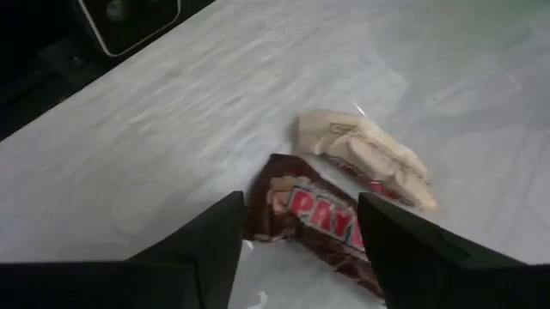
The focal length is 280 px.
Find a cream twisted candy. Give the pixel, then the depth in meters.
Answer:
[365,154], 0.130 meters

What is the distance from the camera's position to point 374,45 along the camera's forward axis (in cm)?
17.5

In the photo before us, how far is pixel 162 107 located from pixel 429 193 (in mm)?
134

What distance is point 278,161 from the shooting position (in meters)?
0.131

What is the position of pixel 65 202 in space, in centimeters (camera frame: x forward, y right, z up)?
(10.6, -8.1, -1.8)

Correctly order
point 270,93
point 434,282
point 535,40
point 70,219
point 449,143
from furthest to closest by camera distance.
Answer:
point 535,40 → point 449,143 → point 270,93 → point 70,219 → point 434,282

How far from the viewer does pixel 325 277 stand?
12.9cm

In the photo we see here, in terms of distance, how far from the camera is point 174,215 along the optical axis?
117 millimetres

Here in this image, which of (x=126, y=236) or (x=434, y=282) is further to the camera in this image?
(x=126, y=236)

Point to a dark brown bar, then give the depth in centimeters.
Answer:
(322, 225), 11.1 centimeters

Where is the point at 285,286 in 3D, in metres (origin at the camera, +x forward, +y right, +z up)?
(0.123, 0.004, -0.058)

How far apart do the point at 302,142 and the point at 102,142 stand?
86 mm

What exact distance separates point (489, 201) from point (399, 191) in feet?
0.264

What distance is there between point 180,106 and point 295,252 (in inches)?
3.37

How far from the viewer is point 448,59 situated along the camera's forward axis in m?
0.193

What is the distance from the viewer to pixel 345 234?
4.42 inches

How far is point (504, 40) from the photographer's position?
218 millimetres

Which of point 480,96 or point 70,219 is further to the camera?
point 480,96

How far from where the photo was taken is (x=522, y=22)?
232mm
